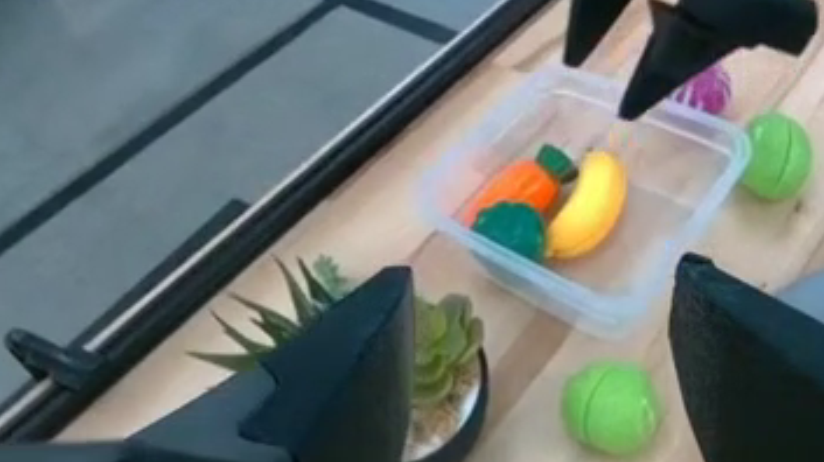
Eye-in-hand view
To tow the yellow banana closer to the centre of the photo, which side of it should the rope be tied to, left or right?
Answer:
left
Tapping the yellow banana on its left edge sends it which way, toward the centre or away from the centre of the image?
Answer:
away from the centre
